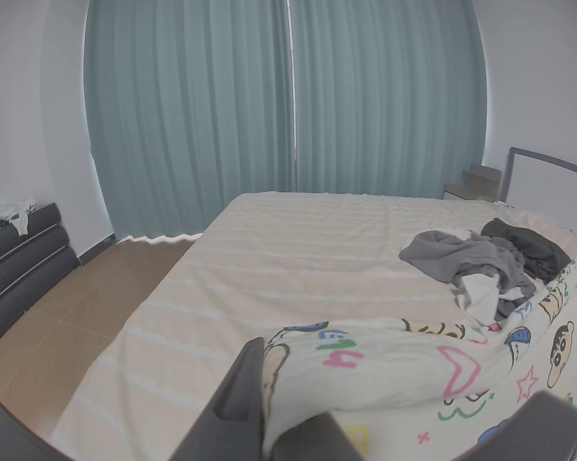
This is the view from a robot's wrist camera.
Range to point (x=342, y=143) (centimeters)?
Approximately 126.8 cm

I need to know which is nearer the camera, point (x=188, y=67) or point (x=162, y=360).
Point (x=162, y=360)

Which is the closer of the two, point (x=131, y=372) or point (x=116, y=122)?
Point (x=131, y=372)

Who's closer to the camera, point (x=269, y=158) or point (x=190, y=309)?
Point (x=190, y=309)

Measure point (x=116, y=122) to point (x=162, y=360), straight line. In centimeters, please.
Approximately 175.7 cm

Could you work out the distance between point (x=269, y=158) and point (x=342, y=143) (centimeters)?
Approximately 49.5 cm

